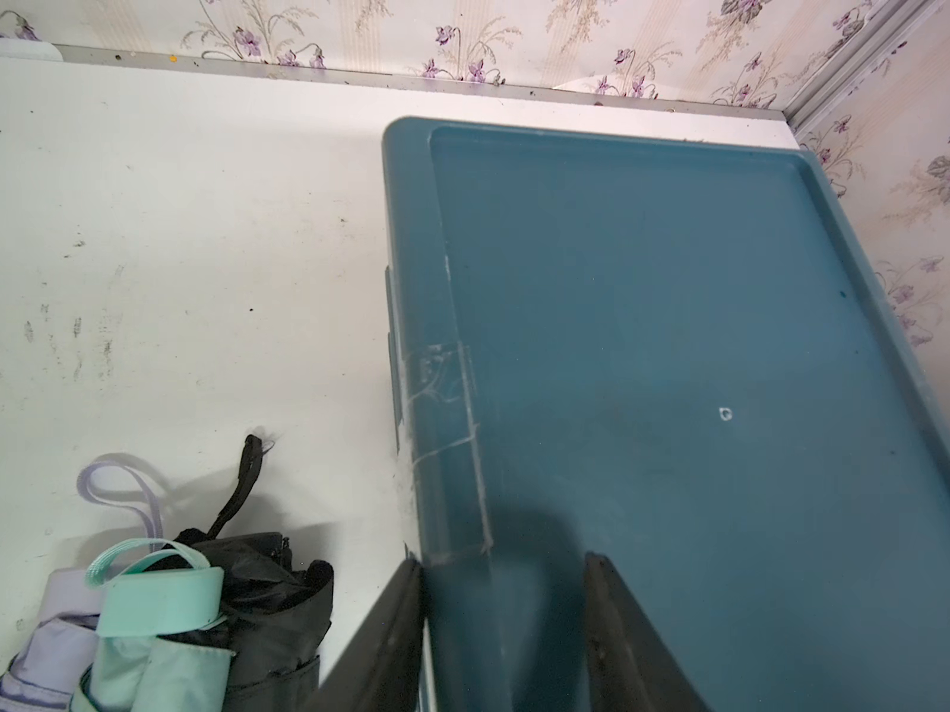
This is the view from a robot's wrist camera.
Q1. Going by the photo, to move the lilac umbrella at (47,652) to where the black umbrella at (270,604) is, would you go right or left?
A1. right

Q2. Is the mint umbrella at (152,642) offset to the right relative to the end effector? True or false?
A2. False

